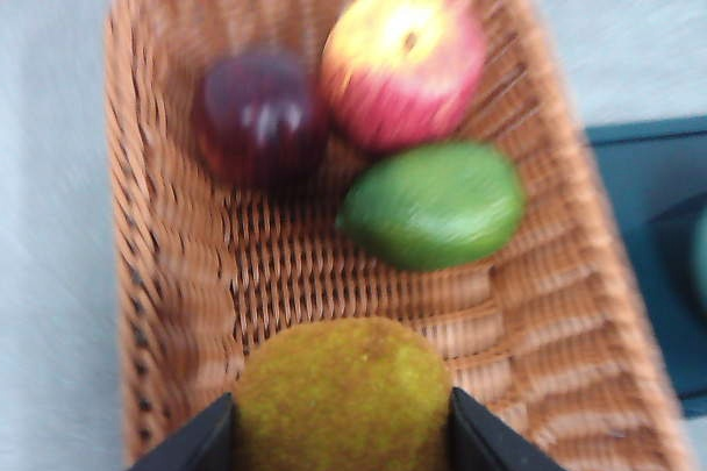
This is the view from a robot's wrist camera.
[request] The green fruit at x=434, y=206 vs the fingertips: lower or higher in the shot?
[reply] higher
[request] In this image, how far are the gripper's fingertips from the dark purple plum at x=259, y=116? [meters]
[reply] 0.135 m
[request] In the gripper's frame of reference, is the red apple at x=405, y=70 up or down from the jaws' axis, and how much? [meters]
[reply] up by 0.075 m
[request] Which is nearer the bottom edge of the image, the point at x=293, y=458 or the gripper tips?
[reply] the point at x=293, y=458
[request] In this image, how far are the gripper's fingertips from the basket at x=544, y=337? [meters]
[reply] 0.142 m
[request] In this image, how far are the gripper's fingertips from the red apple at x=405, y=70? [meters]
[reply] 0.149 m
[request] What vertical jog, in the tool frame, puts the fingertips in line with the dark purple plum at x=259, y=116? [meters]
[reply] up by 0.058 m
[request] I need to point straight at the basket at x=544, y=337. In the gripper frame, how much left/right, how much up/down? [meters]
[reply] right by 0.088 m / down by 0.035 m
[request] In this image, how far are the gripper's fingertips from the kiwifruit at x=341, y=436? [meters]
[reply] 0.022 m
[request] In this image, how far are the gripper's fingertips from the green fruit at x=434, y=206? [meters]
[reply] 0.117 m
